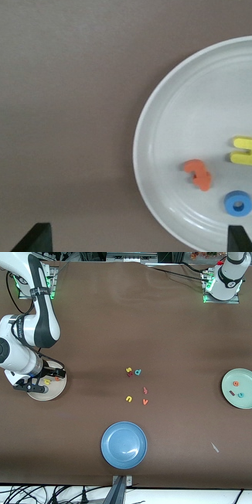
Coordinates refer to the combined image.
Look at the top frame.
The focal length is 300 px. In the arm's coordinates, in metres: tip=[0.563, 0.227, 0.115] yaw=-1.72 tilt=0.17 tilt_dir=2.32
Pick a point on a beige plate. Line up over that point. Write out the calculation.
Beige plate: at (168, 98)
Going straight down, the gripper lands at: (161, 159)
Offset right in the picture ≈ 0.007 m
Offset up in the picture ≈ 0.056 m
Picture right, in the arm's axes = (cos(yaw), sin(yaw)) = (cos(-1.72), sin(-1.72)) = (-0.149, -0.989)
Picture up, in the arm's axes = (-sin(yaw), cos(yaw)) = (0.989, -0.149)
Move = offset right × picture right + offset up × picture up = 0.007 × (-0.149, -0.989) + 0.056 × (0.989, -0.149) = (0.054, -0.015) m
Goal = tip + move = (0.563, 0.227) + (0.054, -0.015) = (0.617, 0.212) m
Length of the move = √(0.054² + (-0.015)²) = 0.056 m
Lined up before moving (within 0.02 m)? 0.056 ≥ 0.02, so no
